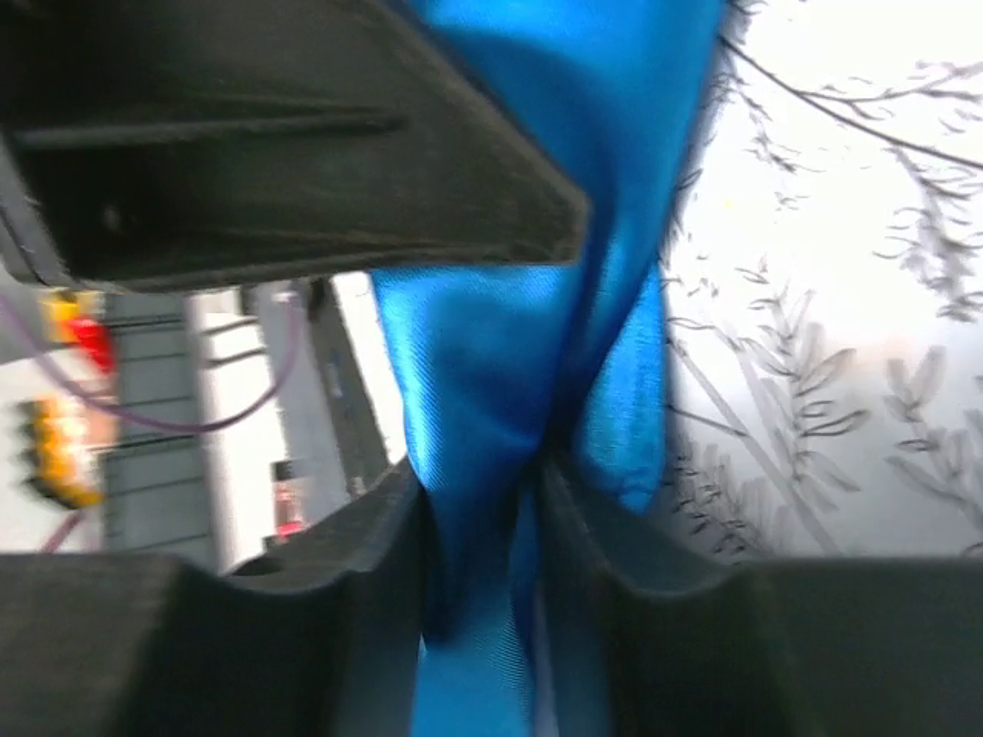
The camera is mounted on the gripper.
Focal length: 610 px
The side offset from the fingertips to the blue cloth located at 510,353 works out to 5 millimeters right.
